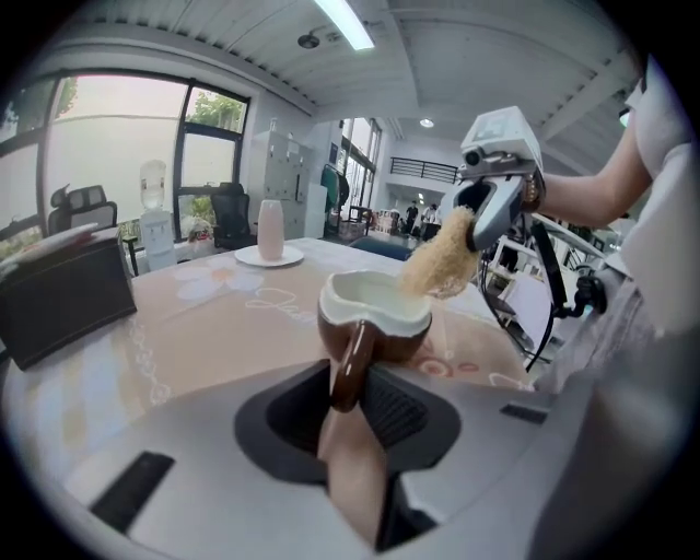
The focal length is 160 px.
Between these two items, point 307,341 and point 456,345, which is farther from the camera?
point 456,345

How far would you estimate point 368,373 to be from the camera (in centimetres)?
9.3

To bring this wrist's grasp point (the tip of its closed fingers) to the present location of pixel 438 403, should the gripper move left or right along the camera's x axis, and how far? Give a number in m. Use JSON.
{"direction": "right", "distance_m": 0.027}

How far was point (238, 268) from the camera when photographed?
0.282 meters

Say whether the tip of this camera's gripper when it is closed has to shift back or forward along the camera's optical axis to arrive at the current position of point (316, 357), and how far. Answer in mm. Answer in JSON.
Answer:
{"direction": "forward", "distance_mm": 32}

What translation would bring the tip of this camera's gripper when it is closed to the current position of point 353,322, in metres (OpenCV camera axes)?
(-0.003, -0.024, 0.002)

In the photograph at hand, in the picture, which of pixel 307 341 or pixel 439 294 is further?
pixel 307 341

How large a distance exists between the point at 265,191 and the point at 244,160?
70.5cm

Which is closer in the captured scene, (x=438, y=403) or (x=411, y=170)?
(x=438, y=403)

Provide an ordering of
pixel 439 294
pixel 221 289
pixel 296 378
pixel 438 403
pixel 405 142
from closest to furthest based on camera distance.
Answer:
pixel 438 403 → pixel 296 378 → pixel 439 294 → pixel 221 289 → pixel 405 142

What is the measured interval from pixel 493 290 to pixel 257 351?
7.815ft

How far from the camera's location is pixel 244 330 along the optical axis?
15.2 cm

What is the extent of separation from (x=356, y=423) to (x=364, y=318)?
0.077 meters

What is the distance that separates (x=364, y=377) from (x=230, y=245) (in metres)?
2.130

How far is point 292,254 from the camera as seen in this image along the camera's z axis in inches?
15.28

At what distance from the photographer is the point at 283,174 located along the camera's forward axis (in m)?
1.957

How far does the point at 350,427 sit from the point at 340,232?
3.434 meters

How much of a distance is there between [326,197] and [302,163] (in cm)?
82.2

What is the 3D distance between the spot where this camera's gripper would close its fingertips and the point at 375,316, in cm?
3.0

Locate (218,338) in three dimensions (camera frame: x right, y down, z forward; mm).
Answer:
(-128, 59, 134)

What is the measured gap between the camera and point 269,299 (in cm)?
21.3

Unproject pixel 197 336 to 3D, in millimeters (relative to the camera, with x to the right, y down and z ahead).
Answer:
(-150, 57, 127)

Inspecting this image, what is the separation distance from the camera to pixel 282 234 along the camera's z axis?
1.140 ft

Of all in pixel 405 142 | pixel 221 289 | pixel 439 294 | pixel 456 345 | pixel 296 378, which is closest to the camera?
pixel 296 378

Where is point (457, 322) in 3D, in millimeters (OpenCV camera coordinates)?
(177, 68, 230)

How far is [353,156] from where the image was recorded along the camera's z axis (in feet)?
12.163

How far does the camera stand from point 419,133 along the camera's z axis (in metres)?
3.624
